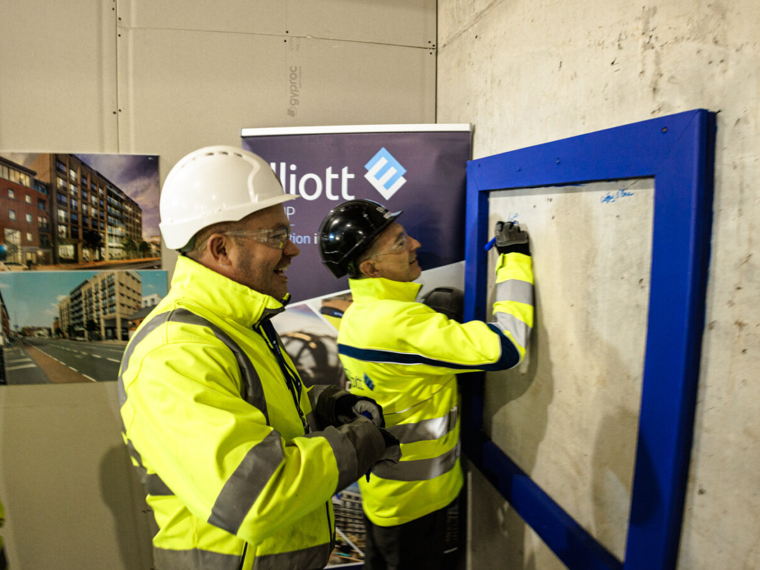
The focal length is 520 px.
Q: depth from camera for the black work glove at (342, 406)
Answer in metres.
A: 1.143 metres.
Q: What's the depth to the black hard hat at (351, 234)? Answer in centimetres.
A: 129.3 centimetres.
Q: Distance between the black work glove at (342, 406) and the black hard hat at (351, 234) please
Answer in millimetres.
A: 419 millimetres.
